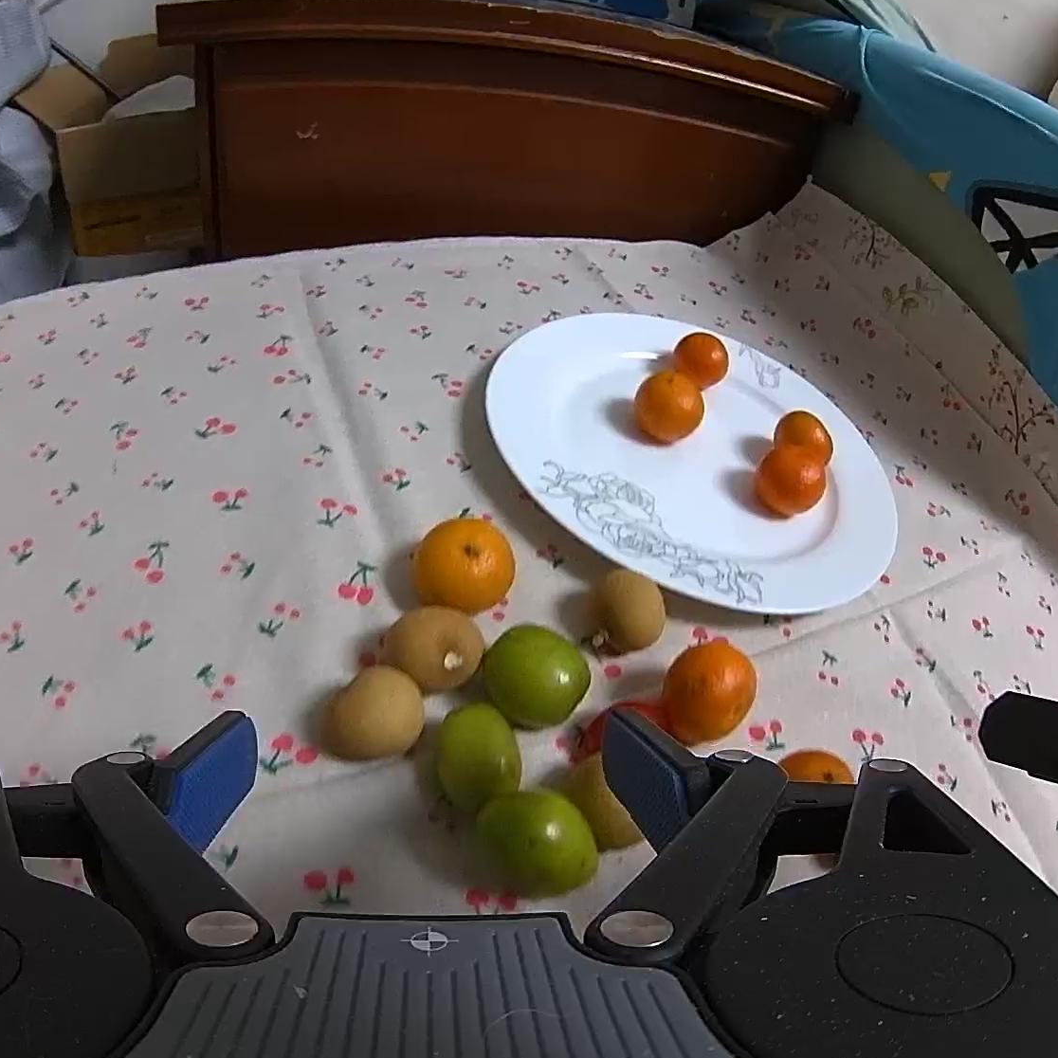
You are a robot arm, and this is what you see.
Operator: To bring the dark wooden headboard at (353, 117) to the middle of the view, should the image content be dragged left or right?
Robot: right
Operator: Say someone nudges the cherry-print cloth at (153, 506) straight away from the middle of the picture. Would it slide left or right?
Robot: left
